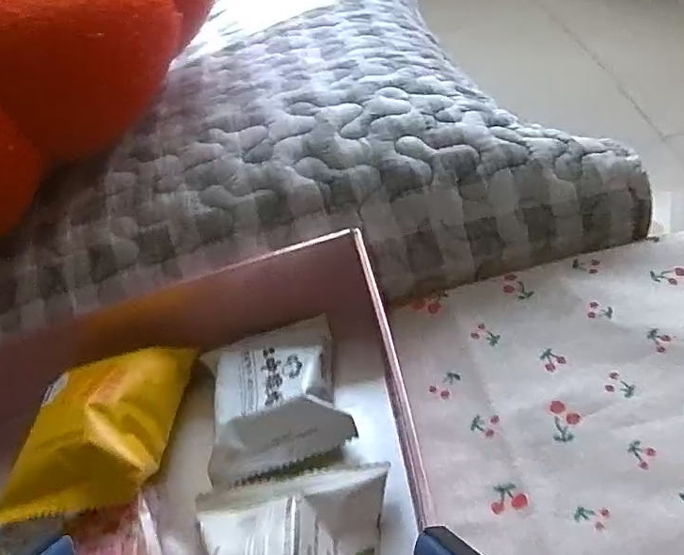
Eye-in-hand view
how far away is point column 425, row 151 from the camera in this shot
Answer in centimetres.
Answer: 33.7 cm
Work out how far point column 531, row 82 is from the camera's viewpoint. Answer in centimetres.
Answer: 117.3 cm
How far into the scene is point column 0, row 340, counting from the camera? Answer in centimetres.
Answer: 34.1 cm
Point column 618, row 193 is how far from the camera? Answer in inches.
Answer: 13.1 in
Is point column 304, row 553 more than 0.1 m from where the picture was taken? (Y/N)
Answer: Y
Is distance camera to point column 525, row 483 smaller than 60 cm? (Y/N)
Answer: Y
